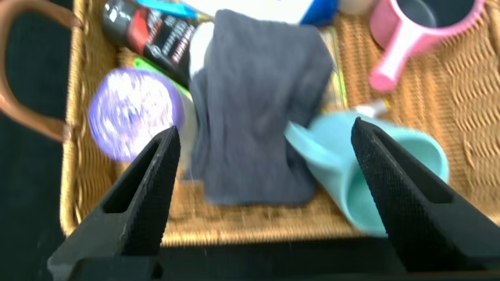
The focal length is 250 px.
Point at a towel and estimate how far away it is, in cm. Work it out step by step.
Pixel: (254, 117)
Opposite edges: (240, 203), (267, 21)
Size in pixels = √((267 − 240)² + (203 − 21)²) = 184 px
Real size ≈ 16.4 cm
Distance from the camera = focal length × real size / size in pixels = 250 × 16.4 / 184 = 22.3 cm
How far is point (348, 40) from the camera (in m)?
0.295
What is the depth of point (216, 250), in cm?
26.4
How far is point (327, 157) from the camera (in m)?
0.163
